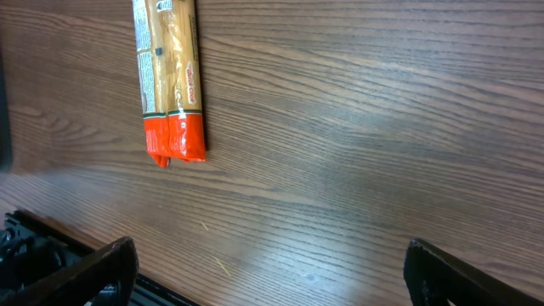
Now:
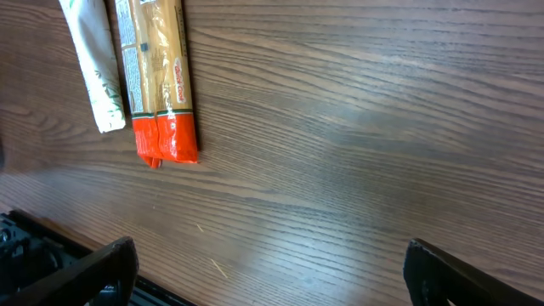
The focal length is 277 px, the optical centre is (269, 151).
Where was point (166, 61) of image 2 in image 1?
[179, 64]
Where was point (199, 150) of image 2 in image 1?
[206, 149]
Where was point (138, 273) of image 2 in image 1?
[140, 272]
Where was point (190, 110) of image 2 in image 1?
[200, 111]
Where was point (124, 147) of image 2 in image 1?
[133, 147]
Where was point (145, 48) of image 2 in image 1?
[160, 53]
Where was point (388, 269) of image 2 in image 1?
[387, 265]
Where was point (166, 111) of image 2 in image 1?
[177, 111]
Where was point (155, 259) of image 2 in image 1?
[158, 258]
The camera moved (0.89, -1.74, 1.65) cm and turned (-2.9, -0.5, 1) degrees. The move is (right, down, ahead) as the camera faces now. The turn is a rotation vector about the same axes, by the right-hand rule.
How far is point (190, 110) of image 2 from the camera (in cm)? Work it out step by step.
Match in image 1: (200, 111)
Lens distortion: small
Without the rotation = (200, 111) rotated by (2.9, 0.5, -1) degrees = (201, 98)
Parallax in y = 98 − 110 = -12 px
Pixels from centre = 98 − 151 = -53 px
Depth = (focal length × move down − pixels from centre × move ahead) / parallax = (277 × (-1.74) − (-53) × 1.65) / (-12) = (-481.98 − (-87.45)) / (-12) = -394.53 / (-12) = 32.9 cm
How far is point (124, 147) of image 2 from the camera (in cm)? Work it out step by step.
Match in image 1: (133, 147)
Lens distortion: small
Without the rotation = (133, 147) rotated by (2.9, 0.5, -1) degrees = (136, 135)
Parallax in x = 136 − 124 = 12 px
Pixels from centre = 136 − 269 = -133 px
Depth = (focal length × move right − pixels from centre × move ahead) / parallax = (277 × 0.89 − (-133) × 1.65) / 12 = (246.53 − (-219.45)) / 12 = 465.98 / 12 = 38.8 cm
